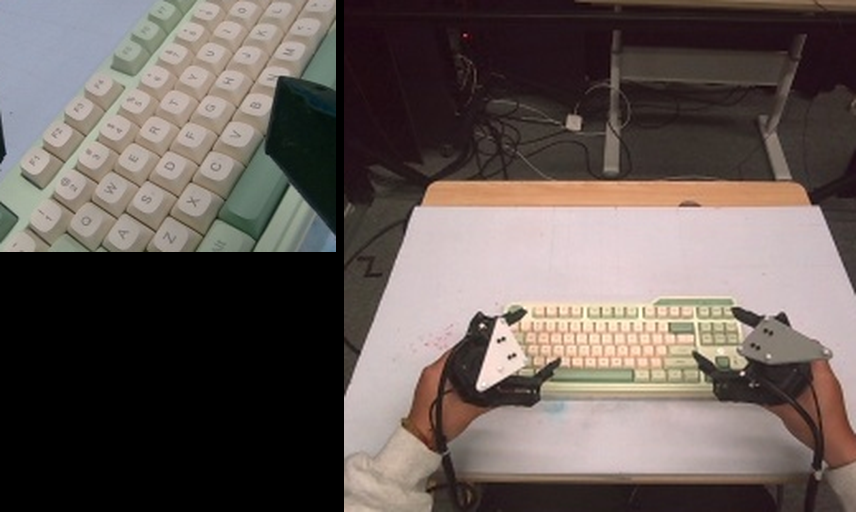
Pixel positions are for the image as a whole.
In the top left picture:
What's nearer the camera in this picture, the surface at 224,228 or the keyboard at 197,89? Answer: The surface at 224,228.
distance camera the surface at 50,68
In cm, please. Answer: 29 cm.
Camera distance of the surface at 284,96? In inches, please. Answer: 4 in.
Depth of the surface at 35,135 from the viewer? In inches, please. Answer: 10 in.
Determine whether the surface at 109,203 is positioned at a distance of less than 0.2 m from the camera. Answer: Yes.
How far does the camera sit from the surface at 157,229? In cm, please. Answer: 16 cm.
